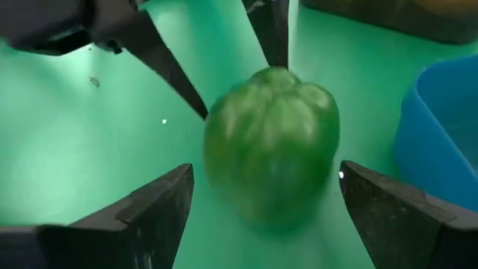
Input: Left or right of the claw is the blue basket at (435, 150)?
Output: Right
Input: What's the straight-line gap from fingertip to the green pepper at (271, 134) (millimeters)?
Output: ~20 millimeters
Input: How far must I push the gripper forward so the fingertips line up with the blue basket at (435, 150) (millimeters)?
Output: ~15 millimeters
